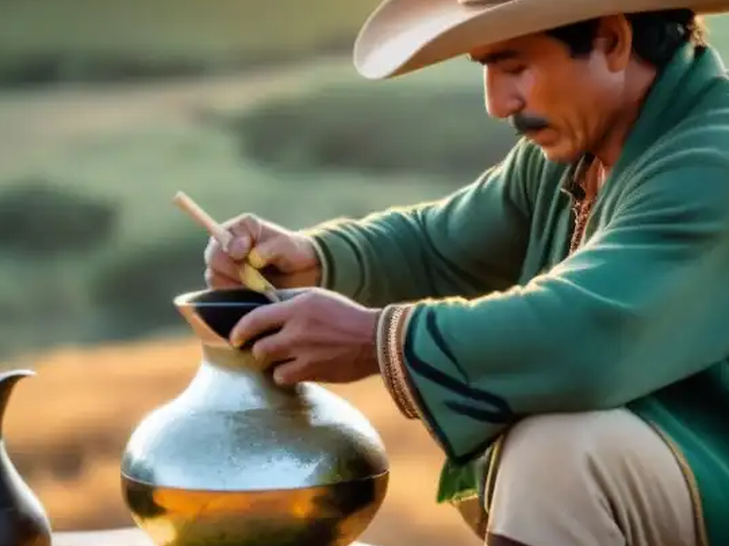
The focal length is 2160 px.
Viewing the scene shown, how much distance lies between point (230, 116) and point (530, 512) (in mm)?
5699

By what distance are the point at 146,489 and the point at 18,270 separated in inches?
193

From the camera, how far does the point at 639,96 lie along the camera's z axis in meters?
3.04

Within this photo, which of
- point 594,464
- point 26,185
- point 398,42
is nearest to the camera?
point 594,464

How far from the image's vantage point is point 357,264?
3481mm

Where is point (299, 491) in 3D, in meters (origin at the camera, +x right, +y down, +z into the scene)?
(-0.09, 0.29, 2.86)

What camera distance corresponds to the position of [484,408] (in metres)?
2.72

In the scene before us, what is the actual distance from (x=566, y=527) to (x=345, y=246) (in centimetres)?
94

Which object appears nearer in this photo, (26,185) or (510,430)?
(510,430)

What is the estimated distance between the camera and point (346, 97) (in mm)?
8404

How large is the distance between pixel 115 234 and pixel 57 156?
0.39 m

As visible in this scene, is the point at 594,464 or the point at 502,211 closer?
the point at 594,464

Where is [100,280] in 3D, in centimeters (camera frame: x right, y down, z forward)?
(-95, 3, 787)

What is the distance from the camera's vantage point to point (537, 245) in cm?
339

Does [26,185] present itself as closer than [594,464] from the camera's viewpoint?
No

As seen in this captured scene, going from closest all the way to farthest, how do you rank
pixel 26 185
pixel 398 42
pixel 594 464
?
pixel 594 464 < pixel 398 42 < pixel 26 185

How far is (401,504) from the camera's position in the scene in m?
5.88

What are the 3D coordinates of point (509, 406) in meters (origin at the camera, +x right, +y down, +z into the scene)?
(0.18, 0.17, 2.70)

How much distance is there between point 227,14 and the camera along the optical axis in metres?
8.59

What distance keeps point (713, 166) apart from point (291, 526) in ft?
2.41

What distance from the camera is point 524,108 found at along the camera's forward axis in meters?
3.06

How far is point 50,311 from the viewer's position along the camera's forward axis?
7782 mm

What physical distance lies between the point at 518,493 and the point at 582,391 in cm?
15
